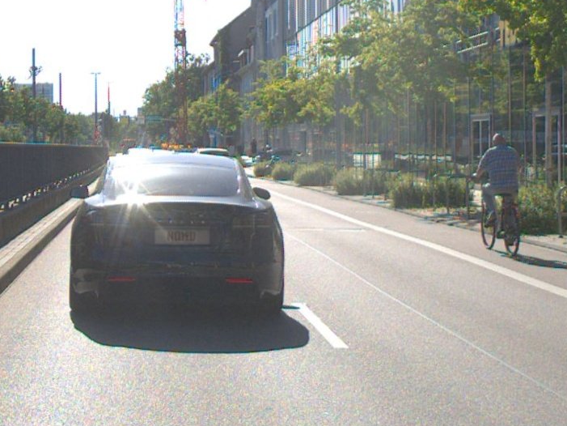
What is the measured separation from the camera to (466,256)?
18.9m

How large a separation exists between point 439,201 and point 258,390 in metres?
27.0

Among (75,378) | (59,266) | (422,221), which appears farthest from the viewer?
(422,221)

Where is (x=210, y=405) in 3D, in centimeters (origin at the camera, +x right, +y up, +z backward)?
(-42, -106, -758)

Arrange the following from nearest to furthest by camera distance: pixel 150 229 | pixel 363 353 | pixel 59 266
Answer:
pixel 363 353
pixel 150 229
pixel 59 266

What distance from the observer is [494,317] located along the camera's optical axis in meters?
12.2

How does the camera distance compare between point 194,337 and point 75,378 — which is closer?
point 75,378

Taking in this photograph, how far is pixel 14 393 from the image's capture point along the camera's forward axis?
786cm

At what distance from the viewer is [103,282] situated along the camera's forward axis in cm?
1094

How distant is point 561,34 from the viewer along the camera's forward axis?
24046 mm

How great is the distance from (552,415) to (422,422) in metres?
0.86

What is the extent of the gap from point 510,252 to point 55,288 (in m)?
8.38

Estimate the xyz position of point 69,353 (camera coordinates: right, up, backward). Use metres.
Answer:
(-1.55, -0.97, -9.41)

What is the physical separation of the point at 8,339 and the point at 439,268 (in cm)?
817

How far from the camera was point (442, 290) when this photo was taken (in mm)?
14436

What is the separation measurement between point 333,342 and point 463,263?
25.0ft

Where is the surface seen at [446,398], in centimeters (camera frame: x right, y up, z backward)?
(98, -107, -812)

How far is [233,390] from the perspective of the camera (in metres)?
8.12

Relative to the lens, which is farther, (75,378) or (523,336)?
(523,336)

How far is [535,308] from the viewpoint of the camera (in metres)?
13.0

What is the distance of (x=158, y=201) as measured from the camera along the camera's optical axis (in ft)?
36.2

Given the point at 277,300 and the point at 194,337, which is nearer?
the point at 194,337

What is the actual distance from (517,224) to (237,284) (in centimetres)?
1011
